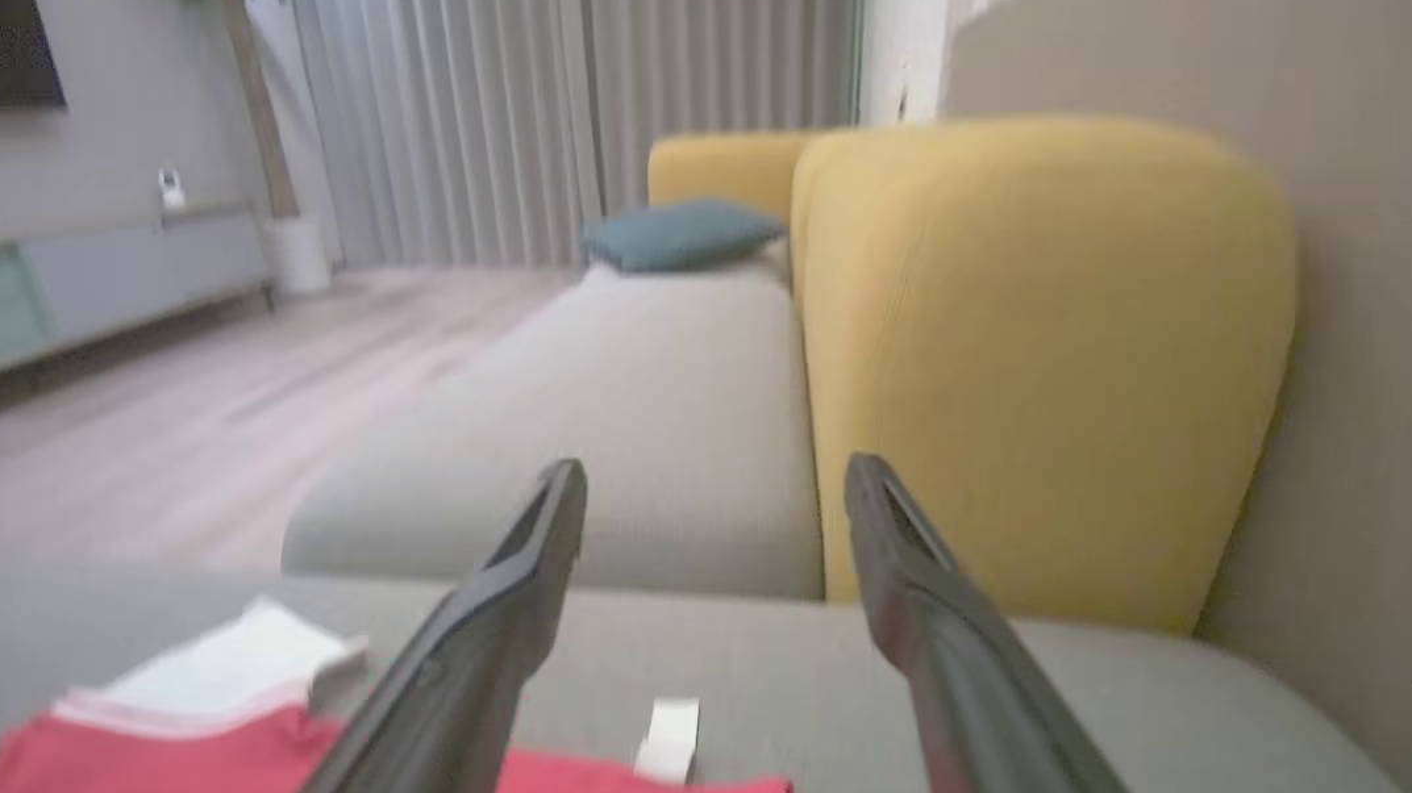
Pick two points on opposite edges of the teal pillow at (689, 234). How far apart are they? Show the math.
True size ≈ 50.2 cm
Edges: (590, 253), (772, 219)
Size in the image = √((772 - 590)² + (253 - 219)²) = 185 px
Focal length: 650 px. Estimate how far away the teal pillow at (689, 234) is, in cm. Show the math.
Depth = focal length × true size / size in the image = 650 × 50.2 / 185 = 176.4 cm
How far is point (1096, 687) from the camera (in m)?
0.38
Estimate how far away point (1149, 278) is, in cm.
41.9
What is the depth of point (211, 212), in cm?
258.0
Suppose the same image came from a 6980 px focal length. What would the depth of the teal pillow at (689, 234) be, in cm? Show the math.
Depth = focal length × true size / size in the image = 6980 × 50.2 / 185 = 1894.0 cm
